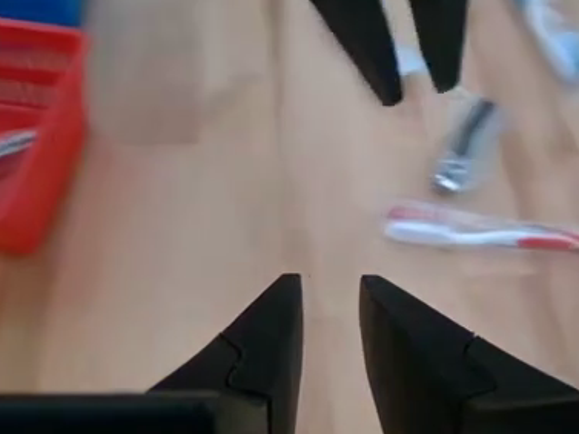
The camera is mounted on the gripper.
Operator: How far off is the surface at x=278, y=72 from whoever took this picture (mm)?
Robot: I'd say 317 mm.
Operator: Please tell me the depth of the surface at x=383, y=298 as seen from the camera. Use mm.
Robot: 91 mm, roughly.
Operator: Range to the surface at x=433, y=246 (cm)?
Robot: The camera is 26.3 cm from the surface at x=433, y=246.
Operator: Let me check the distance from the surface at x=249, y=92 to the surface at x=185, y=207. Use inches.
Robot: About 3.5 in.
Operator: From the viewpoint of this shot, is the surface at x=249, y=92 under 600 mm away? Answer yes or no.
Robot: yes
